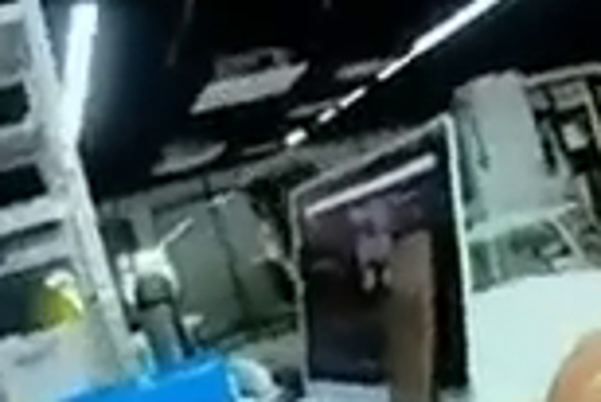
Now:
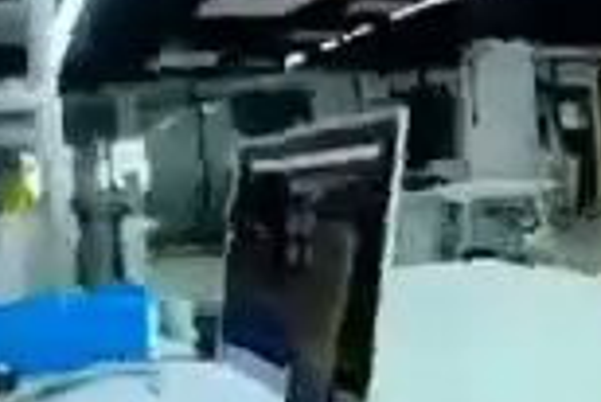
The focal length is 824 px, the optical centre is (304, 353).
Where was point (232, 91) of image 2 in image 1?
[242, 180]
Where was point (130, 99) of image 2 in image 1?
[144, 208]
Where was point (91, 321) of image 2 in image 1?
[175, 392]
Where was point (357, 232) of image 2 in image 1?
[431, 240]
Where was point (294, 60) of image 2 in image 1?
[295, 138]
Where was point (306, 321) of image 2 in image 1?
[398, 334]
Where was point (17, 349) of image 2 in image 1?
out of view
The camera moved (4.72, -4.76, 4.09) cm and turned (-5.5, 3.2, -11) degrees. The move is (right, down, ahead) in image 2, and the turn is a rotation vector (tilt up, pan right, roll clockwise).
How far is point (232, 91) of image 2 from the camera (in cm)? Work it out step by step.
Same point in image 1: (242, 180)
Lens distortion: too large to triangulate
Estimated depth ≈ 558.4 cm
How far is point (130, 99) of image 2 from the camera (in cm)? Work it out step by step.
Same point in image 1: (144, 208)
Lens distortion: too large to triangulate
Estimated depth ≈ 556.2 cm
